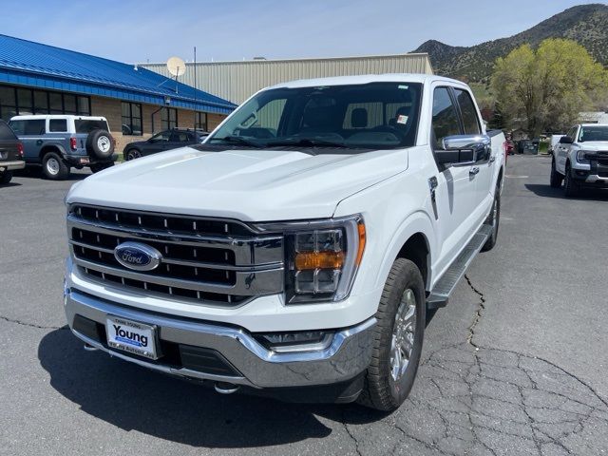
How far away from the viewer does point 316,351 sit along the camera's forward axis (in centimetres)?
225

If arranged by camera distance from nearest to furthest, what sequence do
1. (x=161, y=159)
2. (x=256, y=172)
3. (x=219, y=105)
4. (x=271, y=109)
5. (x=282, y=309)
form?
(x=282, y=309), (x=256, y=172), (x=161, y=159), (x=271, y=109), (x=219, y=105)

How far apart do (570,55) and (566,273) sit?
59.4 meters

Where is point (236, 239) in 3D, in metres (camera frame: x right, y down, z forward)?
(-0.31, 0.05, 2.22)

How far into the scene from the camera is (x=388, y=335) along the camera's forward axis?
8.18 ft

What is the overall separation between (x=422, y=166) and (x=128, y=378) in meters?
2.38

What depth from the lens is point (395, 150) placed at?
10.5 feet

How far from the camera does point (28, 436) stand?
2.65m

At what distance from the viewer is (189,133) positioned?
19.3m

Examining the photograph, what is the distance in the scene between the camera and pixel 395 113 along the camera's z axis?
371 cm

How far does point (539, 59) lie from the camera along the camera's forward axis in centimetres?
5619

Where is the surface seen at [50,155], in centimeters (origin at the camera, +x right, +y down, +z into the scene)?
(-778, -223, 1518)

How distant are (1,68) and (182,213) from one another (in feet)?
61.2

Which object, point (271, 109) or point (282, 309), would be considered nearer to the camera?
point (282, 309)

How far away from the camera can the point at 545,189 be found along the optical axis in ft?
48.1

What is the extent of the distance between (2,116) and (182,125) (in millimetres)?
12450

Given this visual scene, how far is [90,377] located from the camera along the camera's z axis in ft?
10.7

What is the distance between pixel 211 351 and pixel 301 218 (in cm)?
74

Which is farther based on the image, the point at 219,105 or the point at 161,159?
the point at 219,105

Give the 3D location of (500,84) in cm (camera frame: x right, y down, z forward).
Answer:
(2310, -1695, 5816)

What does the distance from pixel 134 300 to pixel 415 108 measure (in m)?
2.38

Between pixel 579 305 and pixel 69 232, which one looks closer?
pixel 69 232

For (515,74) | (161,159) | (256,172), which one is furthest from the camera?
(515,74)
